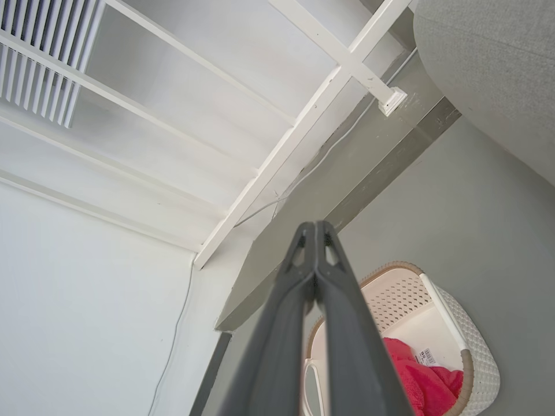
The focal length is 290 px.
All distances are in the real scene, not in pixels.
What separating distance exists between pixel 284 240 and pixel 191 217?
372 mm

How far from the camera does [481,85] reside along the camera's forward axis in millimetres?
270

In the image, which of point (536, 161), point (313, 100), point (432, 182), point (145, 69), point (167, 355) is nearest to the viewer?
point (536, 161)

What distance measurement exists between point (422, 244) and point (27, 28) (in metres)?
0.99

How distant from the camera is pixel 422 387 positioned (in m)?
0.38

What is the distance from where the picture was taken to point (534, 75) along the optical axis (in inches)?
7.66

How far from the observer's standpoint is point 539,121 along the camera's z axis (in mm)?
209

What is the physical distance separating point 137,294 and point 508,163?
1.12 m

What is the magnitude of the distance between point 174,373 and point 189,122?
0.92 metres

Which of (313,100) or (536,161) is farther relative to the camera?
(313,100)

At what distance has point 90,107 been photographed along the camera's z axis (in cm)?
96.7

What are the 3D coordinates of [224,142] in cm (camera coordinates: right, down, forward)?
(-19.4, -24.2, 107.4)

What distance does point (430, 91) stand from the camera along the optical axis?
24.97 inches

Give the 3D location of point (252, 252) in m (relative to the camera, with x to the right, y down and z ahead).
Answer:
(-0.099, 0.179, 1.158)

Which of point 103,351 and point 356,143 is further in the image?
point 103,351

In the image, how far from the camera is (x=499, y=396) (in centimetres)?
35.5

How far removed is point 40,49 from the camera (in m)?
0.68
